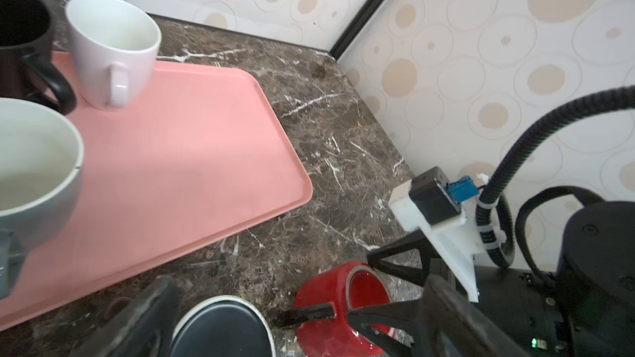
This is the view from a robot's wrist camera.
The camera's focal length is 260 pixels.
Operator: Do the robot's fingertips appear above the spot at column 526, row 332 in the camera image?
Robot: yes
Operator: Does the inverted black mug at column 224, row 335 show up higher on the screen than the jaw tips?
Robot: no
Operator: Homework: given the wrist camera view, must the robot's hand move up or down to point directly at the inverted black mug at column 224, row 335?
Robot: down
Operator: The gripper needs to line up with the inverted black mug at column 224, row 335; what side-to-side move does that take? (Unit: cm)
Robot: 5.2 centimeters to the left
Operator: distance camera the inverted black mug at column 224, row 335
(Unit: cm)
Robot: 18.0 centimeters
